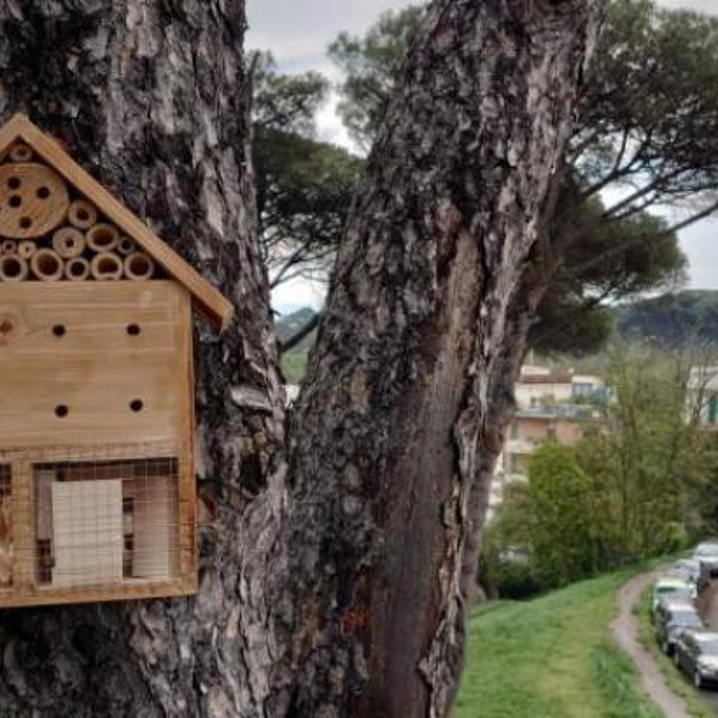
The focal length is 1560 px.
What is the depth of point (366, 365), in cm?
126.9
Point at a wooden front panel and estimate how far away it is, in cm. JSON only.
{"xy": [25, 365], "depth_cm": 97.3}
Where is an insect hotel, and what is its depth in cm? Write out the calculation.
Location: (23, 393)
Edge pixels: (20, 116), (27, 603)
Size in the image = √((27 − 20)² + (603 − 116)²) = 487 px
Physical size ≈ 30.2 cm
Depth = focal length × physical size / size in the image = 1560 × 30.2 / 487 = 96.7 cm
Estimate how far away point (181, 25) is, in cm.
103.3
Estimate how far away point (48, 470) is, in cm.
98.8
